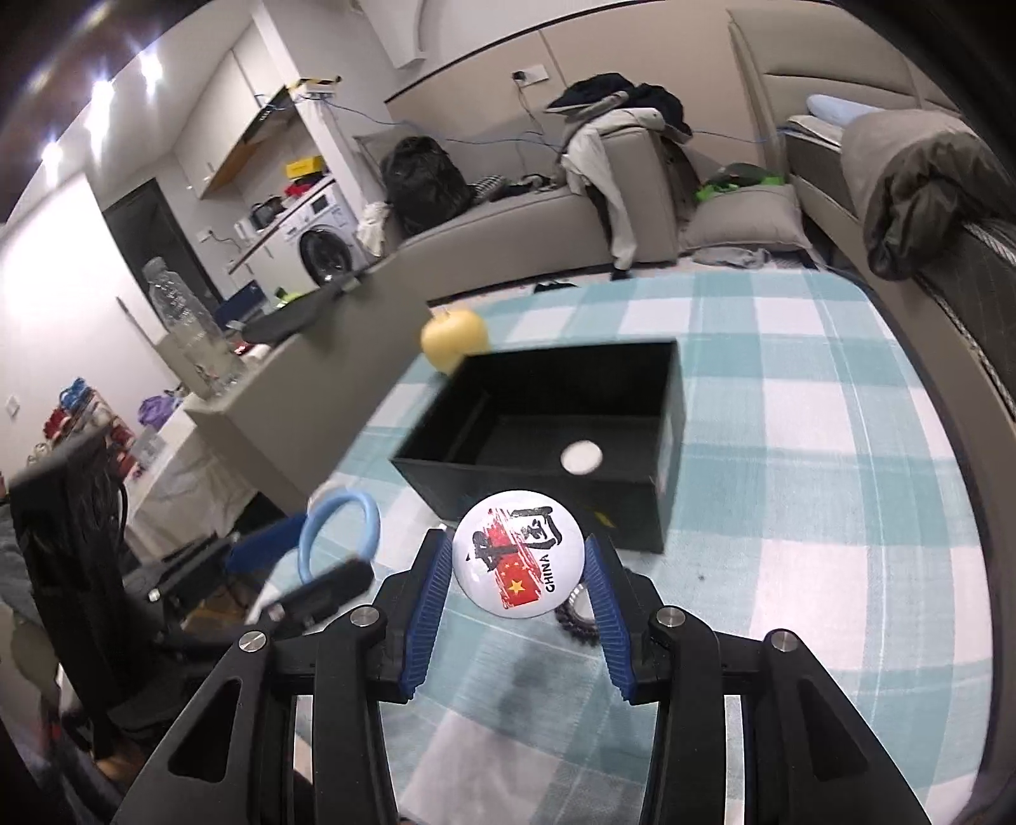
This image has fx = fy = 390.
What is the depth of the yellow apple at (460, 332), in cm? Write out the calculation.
Physical size ≈ 7.2 cm
Endpoints: (425, 354), (482, 319)
Size in pixels = √((482 - 425)² + (354 - 319)²) = 67 px
Distance = focal length × physical size / size in pixels = 390 × 7.2 / 67 = 41.9 cm
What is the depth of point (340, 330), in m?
0.46
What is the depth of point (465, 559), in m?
0.11
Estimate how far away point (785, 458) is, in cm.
21.8
